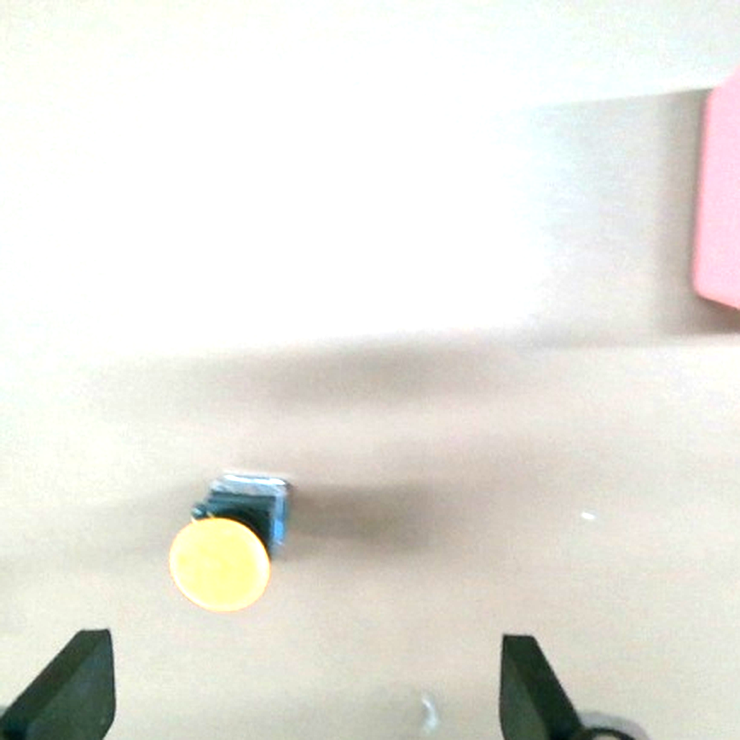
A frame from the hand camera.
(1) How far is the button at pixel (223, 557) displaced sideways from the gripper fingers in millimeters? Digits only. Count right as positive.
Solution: -42
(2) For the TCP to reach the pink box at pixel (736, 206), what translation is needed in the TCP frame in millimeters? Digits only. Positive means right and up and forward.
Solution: [+168, +131, +120]
